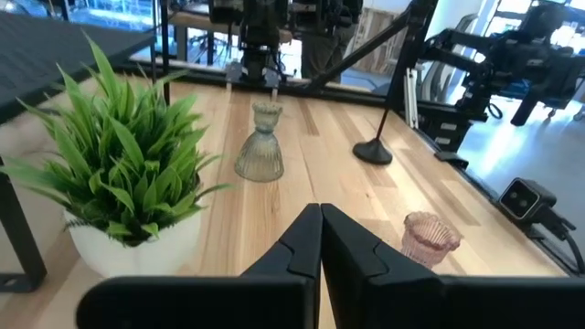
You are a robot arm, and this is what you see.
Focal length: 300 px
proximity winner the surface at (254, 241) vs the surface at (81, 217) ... The surface at (81, 217).
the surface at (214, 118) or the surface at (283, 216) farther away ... The surface at (214, 118).
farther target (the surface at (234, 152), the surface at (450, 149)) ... The surface at (450, 149).
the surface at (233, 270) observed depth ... 27.0 centimetres.
